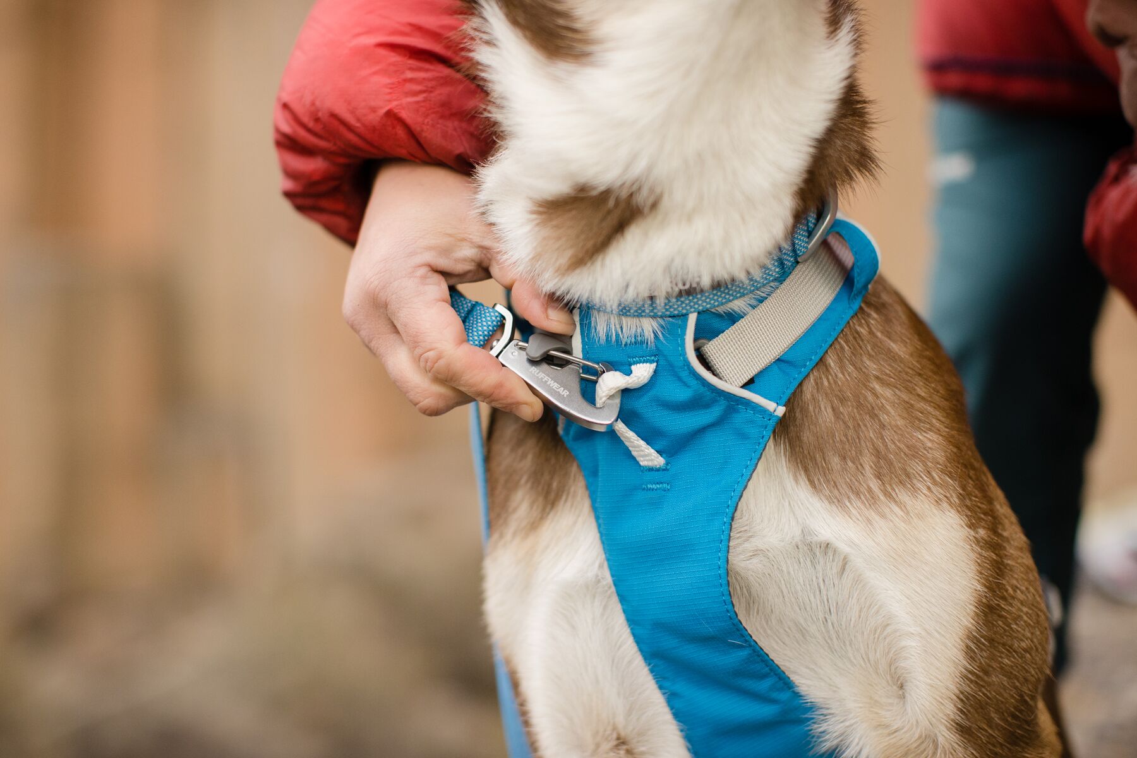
Prompt: Estimate the real-world distance between the metal clip at (556, 378) and the harness webbing strap at (777, 319). In mm, please. No need to be exact.
Response: 88

Prompt: How far apart are point (724, 315) and the white drawstring cord at (622, 429) in real space, point to point in mm? No need to be exact.
Response: 60

Prompt: Looking at this photo, what's the depth of point (878, 439) in mm? No need to be exact.
Response: 553

Prompt: Camera distance of the metal clip at (556, 378) in mm? No need to be exact.
Response: 542

Prompt: please estimate depth for the harness webbing strap at (777, 319)
In mm, please. No need to be exact.
Response: 549

Prompt: Quick one: depth of the white drawstring cord at (622, 429) in mm? No need to be exact.
Response: 543

Prompt: From where this photo was taken, how far away is point (515, 439) in mm? No need to be exact.
Response: 616

